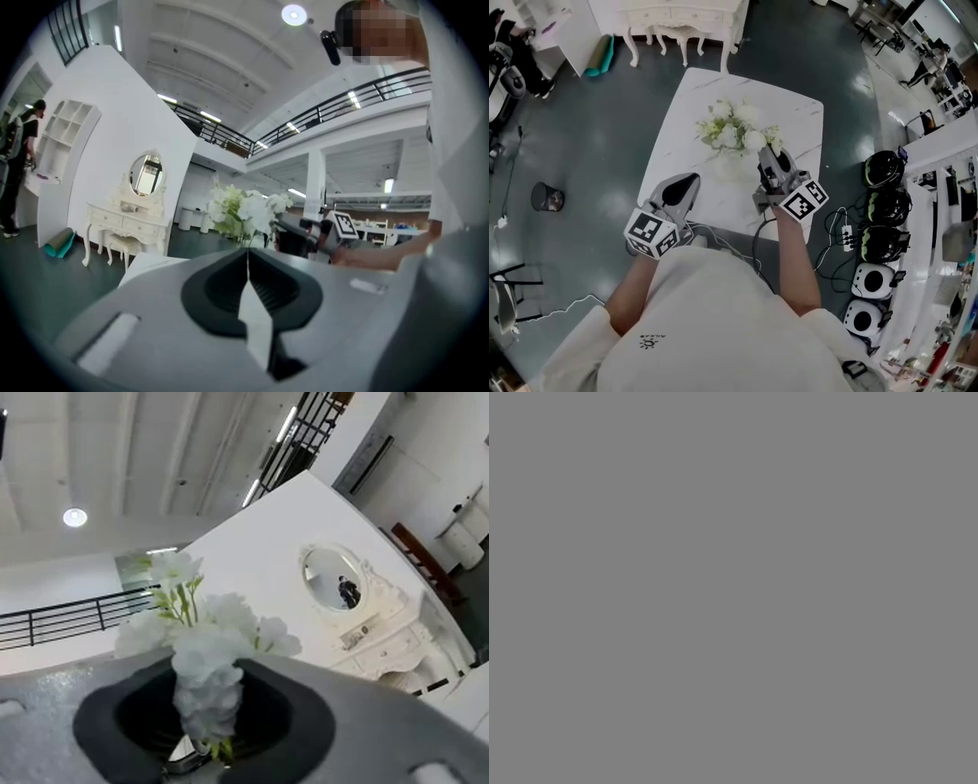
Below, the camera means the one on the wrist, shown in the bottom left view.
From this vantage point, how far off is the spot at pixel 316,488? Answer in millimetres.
1591 millimetres
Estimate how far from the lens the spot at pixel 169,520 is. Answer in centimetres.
607.4 centimetres
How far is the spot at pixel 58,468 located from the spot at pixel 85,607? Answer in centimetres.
330.9 centimetres
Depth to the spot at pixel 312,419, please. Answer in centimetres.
272.8 centimetres
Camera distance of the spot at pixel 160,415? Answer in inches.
136.1 inches
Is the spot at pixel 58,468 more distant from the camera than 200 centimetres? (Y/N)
Y
